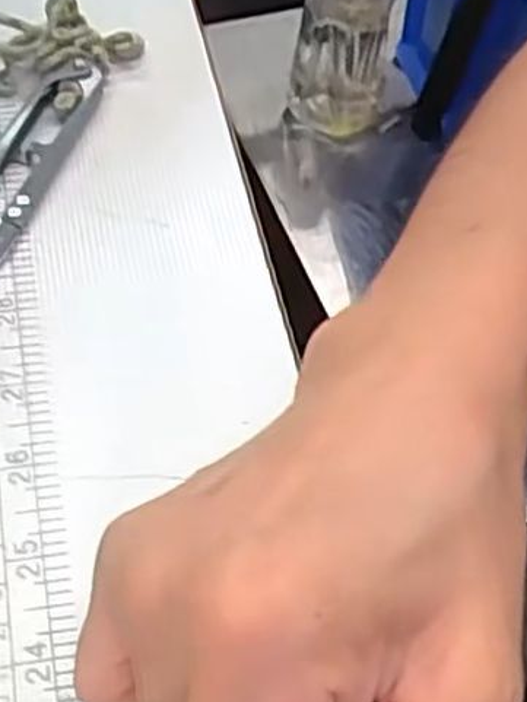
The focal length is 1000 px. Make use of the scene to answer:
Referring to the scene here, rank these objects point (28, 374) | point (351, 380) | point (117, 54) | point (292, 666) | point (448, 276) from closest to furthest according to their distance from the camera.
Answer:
point (292, 666), point (351, 380), point (448, 276), point (28, 374), point (117, 54)

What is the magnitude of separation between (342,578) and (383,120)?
2.014 ft

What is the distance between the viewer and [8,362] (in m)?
0.259

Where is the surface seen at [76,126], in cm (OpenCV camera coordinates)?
(-5.9, -7.0, 31.5)

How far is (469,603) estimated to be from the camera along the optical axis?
0.164 m

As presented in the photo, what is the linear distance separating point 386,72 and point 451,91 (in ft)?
0.285

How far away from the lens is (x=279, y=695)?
145 mm

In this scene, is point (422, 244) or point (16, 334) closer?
point (422, 244)

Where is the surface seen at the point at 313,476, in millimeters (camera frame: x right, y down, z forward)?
(9, 22, 174)

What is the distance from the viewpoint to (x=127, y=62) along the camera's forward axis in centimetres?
33.7

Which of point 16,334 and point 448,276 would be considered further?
point 16,334

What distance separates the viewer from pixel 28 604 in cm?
21.7

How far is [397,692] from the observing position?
0.161 m

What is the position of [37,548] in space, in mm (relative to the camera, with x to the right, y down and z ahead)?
(-53, 46, 227)

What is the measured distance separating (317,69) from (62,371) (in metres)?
0.498

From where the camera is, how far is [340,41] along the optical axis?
2.275 ft

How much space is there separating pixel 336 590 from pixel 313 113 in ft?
1.997

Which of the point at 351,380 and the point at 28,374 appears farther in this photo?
the point at 28,374

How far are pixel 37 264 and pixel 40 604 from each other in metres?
0.104

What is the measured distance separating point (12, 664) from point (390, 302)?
113mm

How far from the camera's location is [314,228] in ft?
2.186

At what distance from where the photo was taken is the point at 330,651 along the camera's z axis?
5.85 inches

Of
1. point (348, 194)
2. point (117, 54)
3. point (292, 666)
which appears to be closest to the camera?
point (292, 666)
